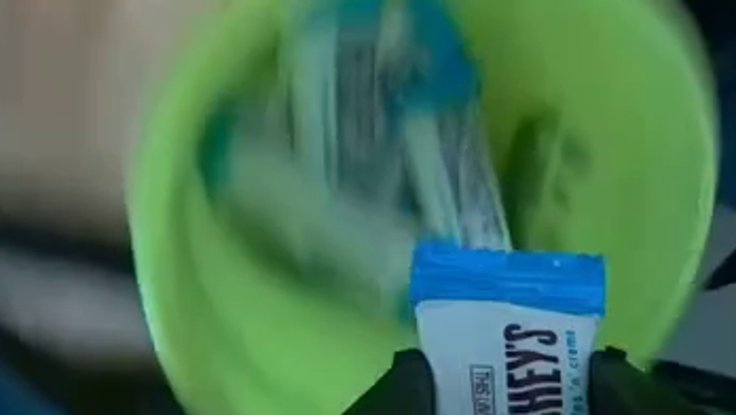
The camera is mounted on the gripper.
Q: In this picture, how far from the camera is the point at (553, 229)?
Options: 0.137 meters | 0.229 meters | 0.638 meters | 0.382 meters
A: 0.229 meters
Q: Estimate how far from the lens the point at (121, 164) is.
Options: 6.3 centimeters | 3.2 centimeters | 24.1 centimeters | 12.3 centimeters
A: 24.1 centimeters
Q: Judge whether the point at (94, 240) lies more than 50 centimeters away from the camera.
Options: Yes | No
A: No
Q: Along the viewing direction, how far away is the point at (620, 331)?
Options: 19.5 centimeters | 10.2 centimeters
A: 19.5 centimeters
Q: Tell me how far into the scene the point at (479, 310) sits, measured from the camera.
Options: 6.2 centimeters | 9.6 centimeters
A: 9.6 centimeters
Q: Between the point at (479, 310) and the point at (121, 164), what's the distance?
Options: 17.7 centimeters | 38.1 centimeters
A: 17.7 centimeters
